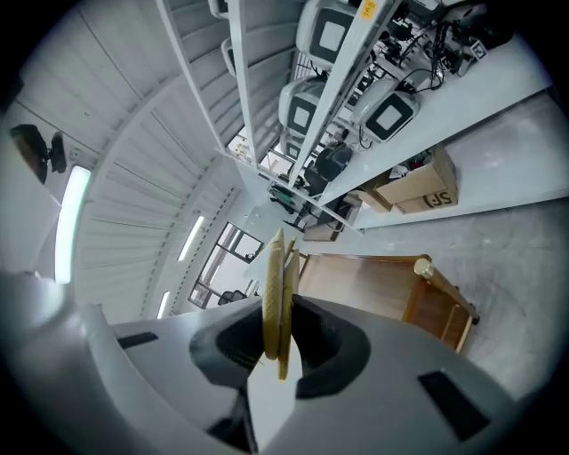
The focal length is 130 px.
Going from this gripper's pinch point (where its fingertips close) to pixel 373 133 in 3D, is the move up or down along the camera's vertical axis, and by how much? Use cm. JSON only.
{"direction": "up", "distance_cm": 58.2}

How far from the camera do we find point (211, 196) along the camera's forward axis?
134.84 inches

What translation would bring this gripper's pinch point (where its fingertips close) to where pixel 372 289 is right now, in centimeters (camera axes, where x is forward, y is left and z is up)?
(15.0, -20.5, -7.5)

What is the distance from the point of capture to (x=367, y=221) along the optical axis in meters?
1.188

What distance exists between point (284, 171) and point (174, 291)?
229.92 inches

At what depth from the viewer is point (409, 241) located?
0.807 meters

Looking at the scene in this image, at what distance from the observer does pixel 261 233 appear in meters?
4.199

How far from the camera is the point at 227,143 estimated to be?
1.276 m

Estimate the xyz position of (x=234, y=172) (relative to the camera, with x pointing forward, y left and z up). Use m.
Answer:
(3.538, 1.407, 1.695)

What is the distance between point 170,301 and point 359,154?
5945 millimetres

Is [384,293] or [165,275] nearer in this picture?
[384,293]

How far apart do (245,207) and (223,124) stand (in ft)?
11.667

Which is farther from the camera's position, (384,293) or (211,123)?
(211,123)

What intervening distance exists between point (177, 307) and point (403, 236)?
21.011 feet

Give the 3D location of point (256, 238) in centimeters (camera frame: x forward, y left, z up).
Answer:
(462.5, 94.3, -22.9)

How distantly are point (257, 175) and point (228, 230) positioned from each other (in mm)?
2250

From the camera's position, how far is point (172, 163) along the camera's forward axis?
1.673 metres

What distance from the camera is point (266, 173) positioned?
135.3cm

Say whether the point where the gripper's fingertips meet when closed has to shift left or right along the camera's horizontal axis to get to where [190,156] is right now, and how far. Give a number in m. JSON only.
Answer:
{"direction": "left", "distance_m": 1.675}

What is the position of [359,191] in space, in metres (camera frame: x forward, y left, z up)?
(0.935, -0.586, 0.313)

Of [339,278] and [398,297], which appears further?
[339,278]

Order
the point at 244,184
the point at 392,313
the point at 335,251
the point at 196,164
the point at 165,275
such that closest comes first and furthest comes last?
the point at 392,313 < the point at 335,251 < the point at 196,164 < the point at 165,275 < the point at 244,184

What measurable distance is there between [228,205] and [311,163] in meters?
3.658

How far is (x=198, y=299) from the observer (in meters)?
4.255

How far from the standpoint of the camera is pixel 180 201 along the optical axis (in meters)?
2.338

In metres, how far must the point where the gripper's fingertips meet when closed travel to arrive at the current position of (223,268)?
5.064

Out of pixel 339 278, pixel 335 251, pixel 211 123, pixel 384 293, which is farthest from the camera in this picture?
pixel 335 251
